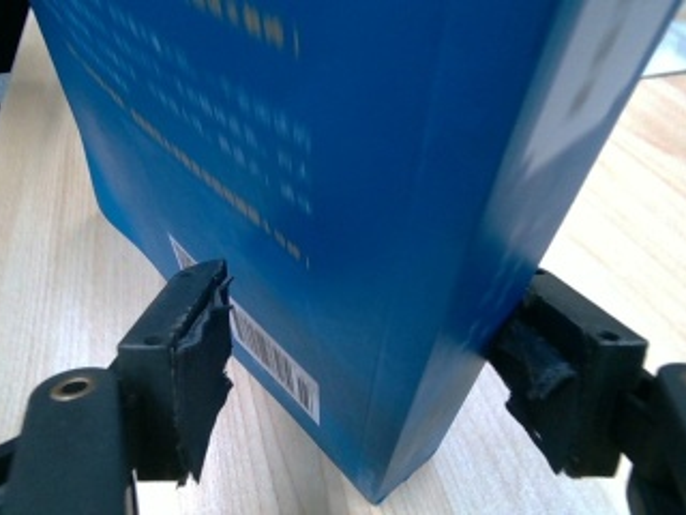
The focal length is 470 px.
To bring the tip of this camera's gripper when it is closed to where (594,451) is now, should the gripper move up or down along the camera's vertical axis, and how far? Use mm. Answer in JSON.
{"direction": "down", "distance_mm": 24}

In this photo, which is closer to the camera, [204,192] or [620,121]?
[204,192]

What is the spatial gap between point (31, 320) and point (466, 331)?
169mm

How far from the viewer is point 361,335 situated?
0.075m

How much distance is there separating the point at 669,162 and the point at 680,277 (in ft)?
0.282

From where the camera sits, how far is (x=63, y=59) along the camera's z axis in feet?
0.464

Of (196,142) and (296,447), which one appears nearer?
(196,142)

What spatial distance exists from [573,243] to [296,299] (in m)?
0.168

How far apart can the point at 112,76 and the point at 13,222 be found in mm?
141

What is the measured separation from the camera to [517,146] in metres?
0.042

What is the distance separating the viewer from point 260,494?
0.135 metres

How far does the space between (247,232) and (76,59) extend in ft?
0.282

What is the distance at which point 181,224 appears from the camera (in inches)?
4.87

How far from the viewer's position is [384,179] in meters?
0.053

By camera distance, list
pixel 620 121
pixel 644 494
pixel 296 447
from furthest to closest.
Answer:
pixel 620 121, pixel 296 447, pixel 644 494

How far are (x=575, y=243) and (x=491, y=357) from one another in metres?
0.145

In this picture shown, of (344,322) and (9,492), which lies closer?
(9,492)

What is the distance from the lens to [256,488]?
0.447 feet

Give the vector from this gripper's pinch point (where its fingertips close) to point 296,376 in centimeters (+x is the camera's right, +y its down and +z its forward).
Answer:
(-1.4, 2.3, 0.2)

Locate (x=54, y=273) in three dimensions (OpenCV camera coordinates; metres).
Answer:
(-0.118, 0.007, 0.184)

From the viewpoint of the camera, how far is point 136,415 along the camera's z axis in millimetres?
67

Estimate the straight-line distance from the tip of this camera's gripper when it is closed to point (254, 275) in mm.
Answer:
27

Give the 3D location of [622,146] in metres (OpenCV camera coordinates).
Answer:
(0.153, -0.061, 0.263)

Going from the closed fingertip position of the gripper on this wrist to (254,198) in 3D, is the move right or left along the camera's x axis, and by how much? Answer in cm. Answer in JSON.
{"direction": "left", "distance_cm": 1.7}

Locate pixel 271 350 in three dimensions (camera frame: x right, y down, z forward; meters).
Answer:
(-0.018, 0.024, 0.117)

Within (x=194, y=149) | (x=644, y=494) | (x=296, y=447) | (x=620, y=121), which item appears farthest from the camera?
(x=620, y=121)

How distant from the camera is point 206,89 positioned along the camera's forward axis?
7.2 cm
